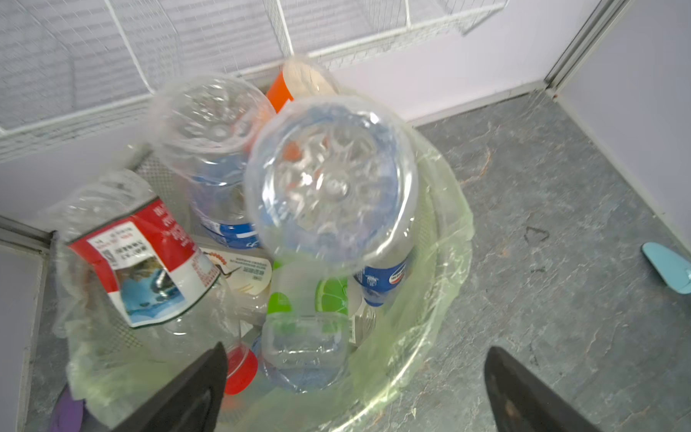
Checking the surface at (193, 42) against the surface at (428, 287), the farther from the camera turns out to be the surface at (193, 42).
The surface at (649, 269) lies at roughly 17.7 inches from the camera.
The surface at (448, 245) and the surface at (193, 42) are 15.2 inches apart.
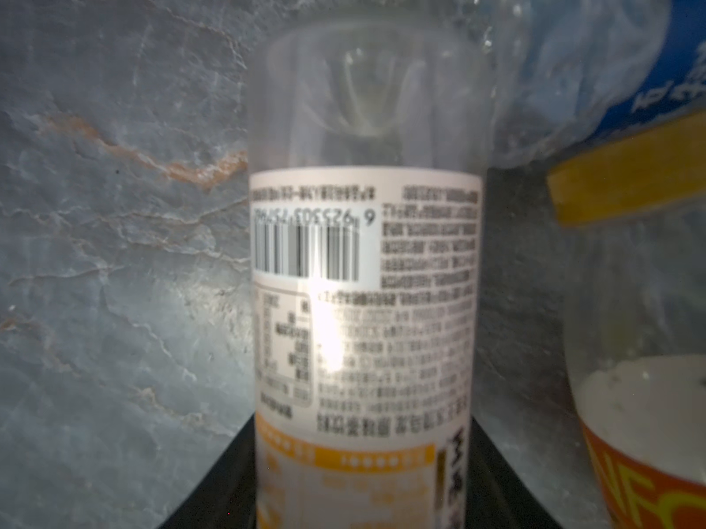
Checking the surface at (203, 166) against the surface at (370, 463), the farther from the camera turns out to be the surface at (203, 166).
The surface at (244, 195) lies at roughly 4.6 inches from the camera.
The surface at (244, 195) and the surface at (370, 463) are 3.8 inches apart.
